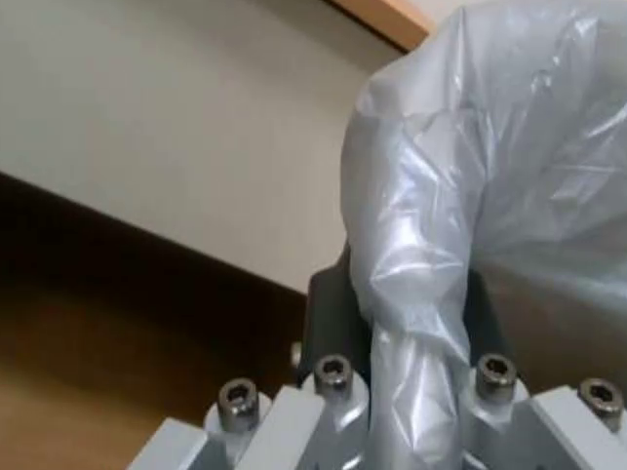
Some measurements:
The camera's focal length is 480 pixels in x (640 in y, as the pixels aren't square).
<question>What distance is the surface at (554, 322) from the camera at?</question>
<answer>168 millimetres.</answer>
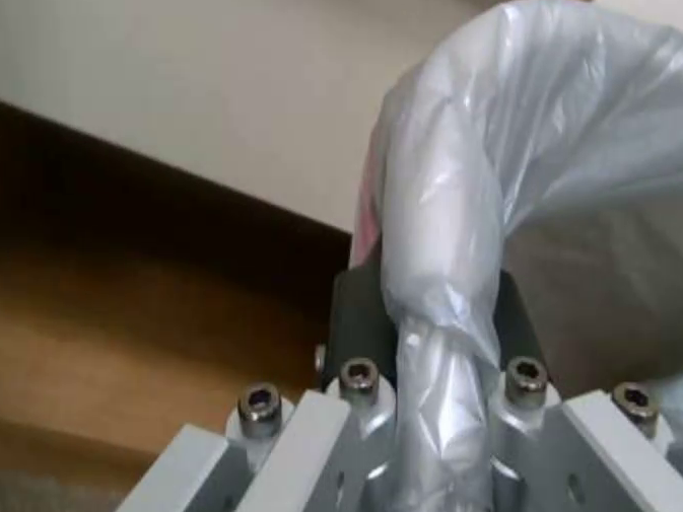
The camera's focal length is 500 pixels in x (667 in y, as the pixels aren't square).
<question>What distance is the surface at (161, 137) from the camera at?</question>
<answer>284 millimetres.</answer>
